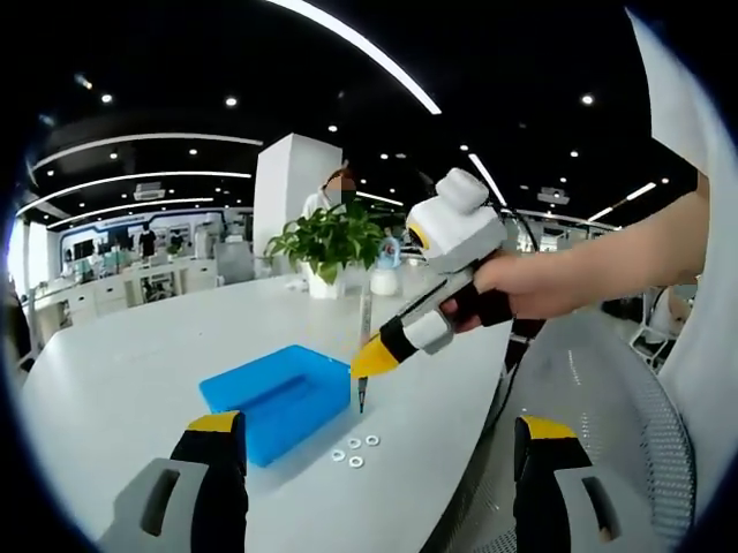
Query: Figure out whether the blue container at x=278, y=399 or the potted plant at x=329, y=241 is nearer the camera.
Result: the blue container
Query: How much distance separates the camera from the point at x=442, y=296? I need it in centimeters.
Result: 18.4 cm
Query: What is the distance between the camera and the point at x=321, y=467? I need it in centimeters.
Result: 19.7 cm
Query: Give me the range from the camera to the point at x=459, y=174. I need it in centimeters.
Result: 17.1 cm
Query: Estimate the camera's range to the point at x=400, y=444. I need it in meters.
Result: 0.237 m
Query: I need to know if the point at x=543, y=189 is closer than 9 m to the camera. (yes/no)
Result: yes
